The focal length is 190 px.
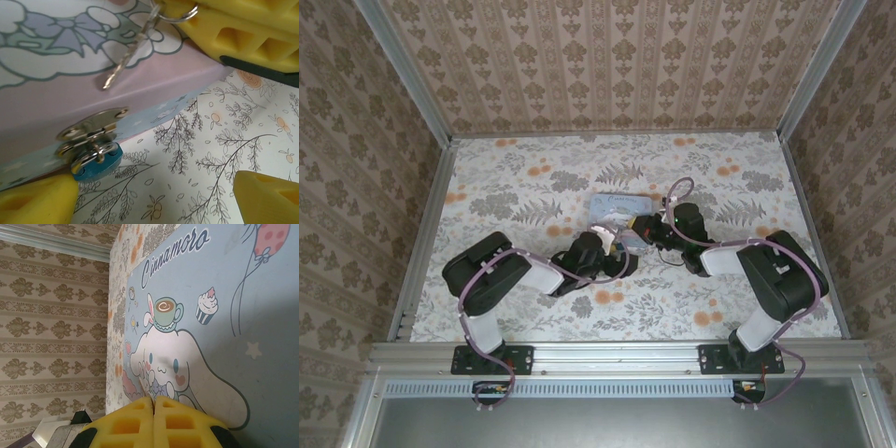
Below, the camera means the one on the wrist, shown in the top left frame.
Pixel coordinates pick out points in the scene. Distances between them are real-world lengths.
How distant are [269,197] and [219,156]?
0.083 meters

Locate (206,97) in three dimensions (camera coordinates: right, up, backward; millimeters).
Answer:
(53, 14, -174)

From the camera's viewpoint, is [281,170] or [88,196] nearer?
[88,196]

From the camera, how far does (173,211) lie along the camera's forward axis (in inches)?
4.50

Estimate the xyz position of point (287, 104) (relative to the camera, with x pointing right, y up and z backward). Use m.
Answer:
(0.171, 0.009, -0.225)

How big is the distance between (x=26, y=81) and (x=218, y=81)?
0.182 m

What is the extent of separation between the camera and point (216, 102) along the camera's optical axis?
0.176 m

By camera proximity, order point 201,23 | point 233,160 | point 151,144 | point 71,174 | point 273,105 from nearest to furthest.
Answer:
point 201,23 → point 71,174 → point 151,144 → point 233,160 → point 273,105

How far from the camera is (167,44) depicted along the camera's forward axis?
0.067 meters

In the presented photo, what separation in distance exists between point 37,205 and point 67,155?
0.068 ft

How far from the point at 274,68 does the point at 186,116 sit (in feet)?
0.297

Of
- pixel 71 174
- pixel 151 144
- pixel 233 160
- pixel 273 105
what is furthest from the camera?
pixel 273 105

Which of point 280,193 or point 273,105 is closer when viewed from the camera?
point 280,193

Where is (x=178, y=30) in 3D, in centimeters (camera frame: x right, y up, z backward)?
(1.1, 3.2, -7.3)

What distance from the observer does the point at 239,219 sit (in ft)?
0.422

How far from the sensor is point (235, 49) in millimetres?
64

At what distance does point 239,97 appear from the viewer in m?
0.194

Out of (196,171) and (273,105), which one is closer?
(196,171)

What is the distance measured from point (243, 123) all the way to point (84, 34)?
168 mm

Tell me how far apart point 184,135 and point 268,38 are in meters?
0.096

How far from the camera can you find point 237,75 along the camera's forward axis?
21.2cm

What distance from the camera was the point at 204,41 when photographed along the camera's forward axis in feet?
0.209

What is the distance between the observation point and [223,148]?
0.503 ft
